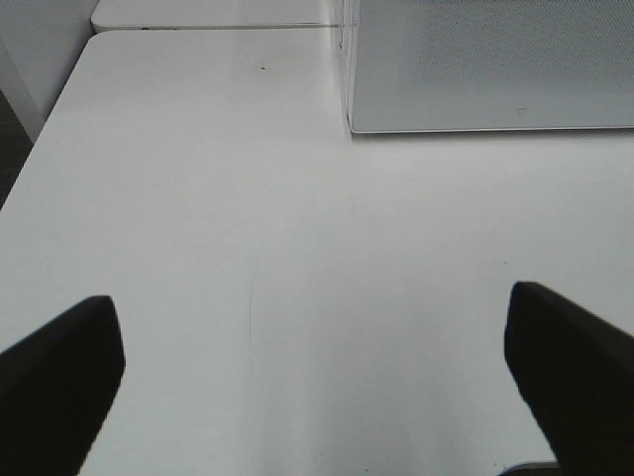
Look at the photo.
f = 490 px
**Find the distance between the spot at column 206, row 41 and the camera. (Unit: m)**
approx. 0.678 metres

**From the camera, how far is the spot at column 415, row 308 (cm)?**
approx. 40.1 centimetres

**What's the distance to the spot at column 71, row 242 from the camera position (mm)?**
approx. 448 millimetres

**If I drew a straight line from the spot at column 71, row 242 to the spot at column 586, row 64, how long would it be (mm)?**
approx. 508 millimetres

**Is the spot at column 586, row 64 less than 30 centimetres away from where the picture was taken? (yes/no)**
no

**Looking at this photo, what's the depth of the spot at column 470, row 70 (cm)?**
approx. 47.1 centimetres

